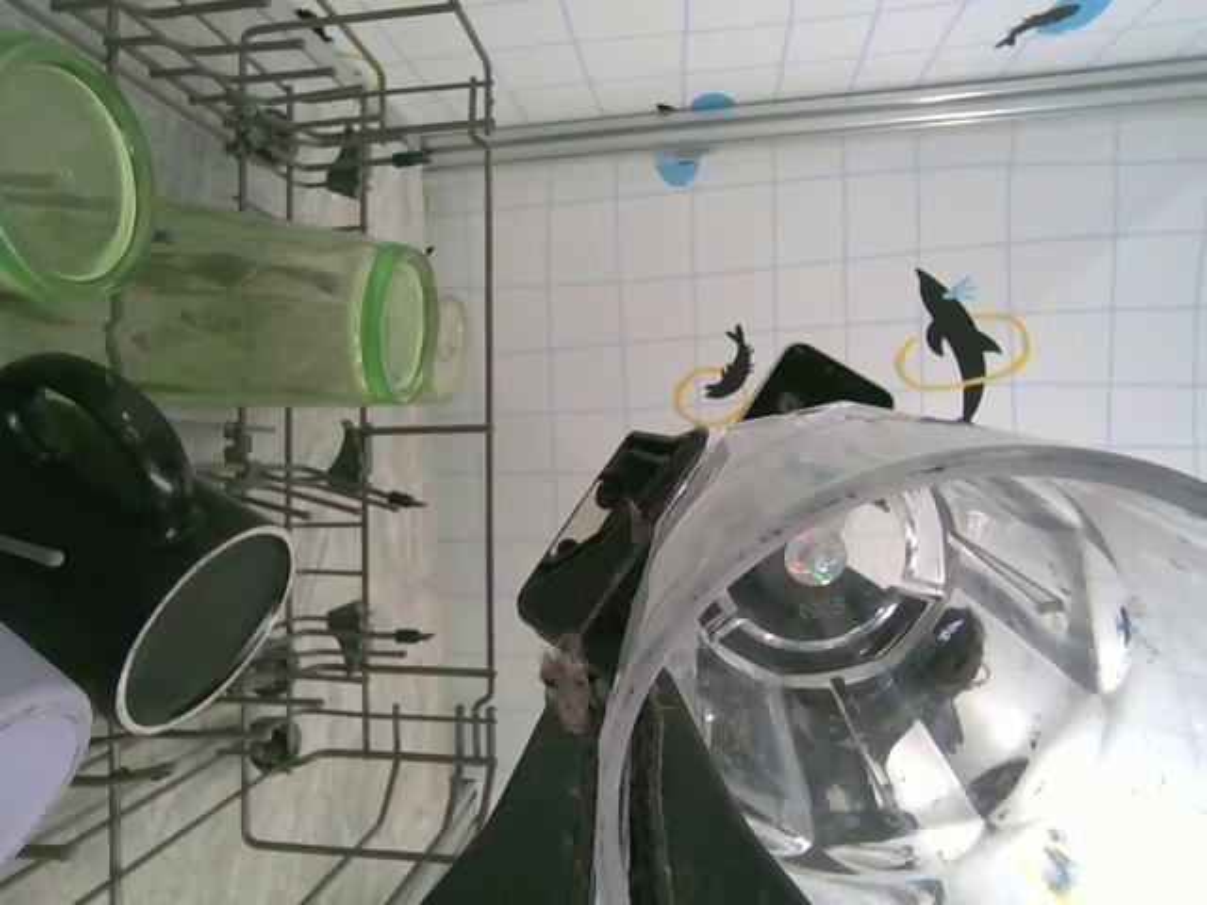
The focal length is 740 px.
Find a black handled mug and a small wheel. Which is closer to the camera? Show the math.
Black handled mug: at (144, 579), depth ≈ 21.9 cm
Small wheel: at (270, 755), depth ≈ 45.0 cm
Comparison: 21.9 < 45.0
Closer: black handled mug
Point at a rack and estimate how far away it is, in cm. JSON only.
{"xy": [240, 48], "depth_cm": 40.2}
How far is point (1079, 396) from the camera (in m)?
0.766
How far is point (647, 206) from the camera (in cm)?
81.7
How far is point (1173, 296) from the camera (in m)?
0.748
